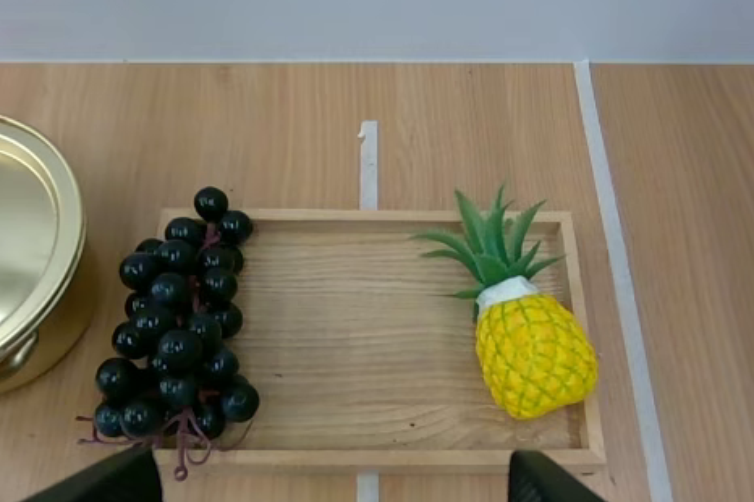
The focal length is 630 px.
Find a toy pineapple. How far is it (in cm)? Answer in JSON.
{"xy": [539, 366], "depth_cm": 31.5}
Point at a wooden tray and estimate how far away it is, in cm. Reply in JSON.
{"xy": [356, 350], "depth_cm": 37.5}
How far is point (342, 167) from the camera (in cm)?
44.0
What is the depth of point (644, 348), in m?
0.387
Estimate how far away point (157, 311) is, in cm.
31.5
